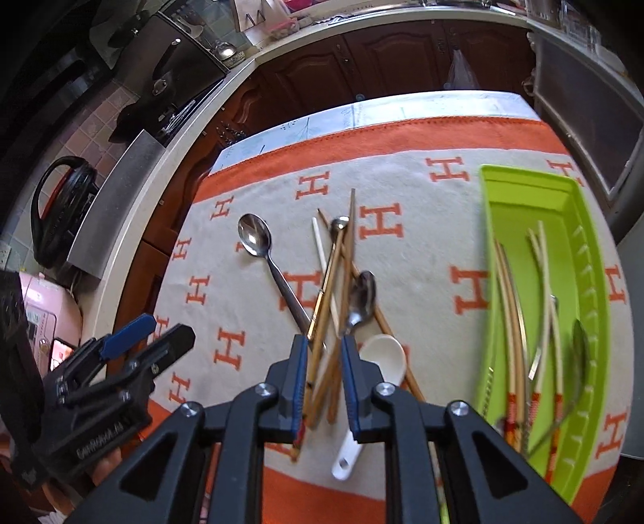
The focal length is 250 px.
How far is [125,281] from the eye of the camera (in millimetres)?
362

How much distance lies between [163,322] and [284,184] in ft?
0.97

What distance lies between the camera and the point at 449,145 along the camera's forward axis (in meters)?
0.25

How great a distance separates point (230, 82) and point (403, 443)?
2.916ft

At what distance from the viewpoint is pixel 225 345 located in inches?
10.60

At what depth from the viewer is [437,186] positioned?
239 mm

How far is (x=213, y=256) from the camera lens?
0.34 metres

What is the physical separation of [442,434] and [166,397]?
0.37 m

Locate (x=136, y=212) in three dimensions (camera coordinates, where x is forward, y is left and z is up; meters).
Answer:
(0.363, 0.361, 0.127)

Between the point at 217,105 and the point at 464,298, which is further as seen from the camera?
the point at 217,105

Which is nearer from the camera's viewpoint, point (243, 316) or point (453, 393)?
point (453, 393)

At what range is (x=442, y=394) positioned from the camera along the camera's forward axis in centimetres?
16.5

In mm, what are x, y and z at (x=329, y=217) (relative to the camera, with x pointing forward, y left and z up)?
(280, -7, 70)

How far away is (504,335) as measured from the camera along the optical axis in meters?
0.16

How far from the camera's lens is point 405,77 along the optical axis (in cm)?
66.8

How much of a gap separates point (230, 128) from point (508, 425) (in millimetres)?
855

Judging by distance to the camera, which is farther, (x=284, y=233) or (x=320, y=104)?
(x=320, y=104)

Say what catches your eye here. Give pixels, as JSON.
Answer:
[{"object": "lime green plastic tray", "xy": [592, 290]}]
